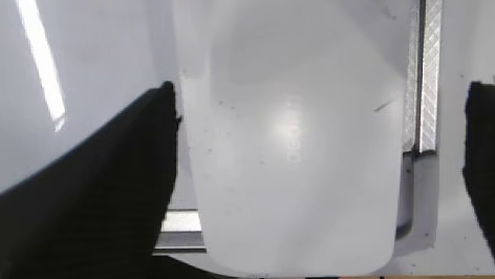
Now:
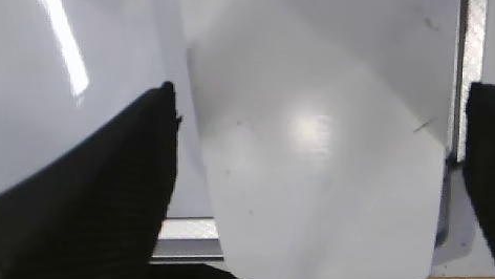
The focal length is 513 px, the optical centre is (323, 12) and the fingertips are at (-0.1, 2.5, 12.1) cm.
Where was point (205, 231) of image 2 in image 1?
[186, 223]
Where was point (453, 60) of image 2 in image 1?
[409, 50]
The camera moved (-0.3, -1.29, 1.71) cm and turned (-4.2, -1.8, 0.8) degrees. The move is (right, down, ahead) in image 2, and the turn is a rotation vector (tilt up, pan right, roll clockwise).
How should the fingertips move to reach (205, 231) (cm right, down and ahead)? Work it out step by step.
Same point in image 1: (186, 223)
Lens distortion: small
Without the rotation = (186, 223) rotated by (4.2, 1.8, -0.8) degrees = (209, 181)
Shift in y = 181 - 231 = -50 px
Pixels from centre = 181 - 12 = 169 px
Depth = (focal length * move down - pixels from centre * move ahead) / shift = (513 * (-1.29) - 169 * 1.71) / (-50) = (-661.77 - 288.99) / (-50) = -950.76 / (-50) = 19.0 cm
Right of the camera = (x - centre x) * depth / focal length = (205 - 323) * 19.0 / 513 = -4.4 cm
Down from the camera = (y - centre y) * depth / focal length = (231 - 12) * 19.0 / 513 = 8.1 cm
Offset = (right, down, depth) - fingertips = (-4.4, 8.1, 19.0) - (-0.1, 2.5, 12.1) = (-4.3, 5.6, 6.9) cm
Between the fingers? no
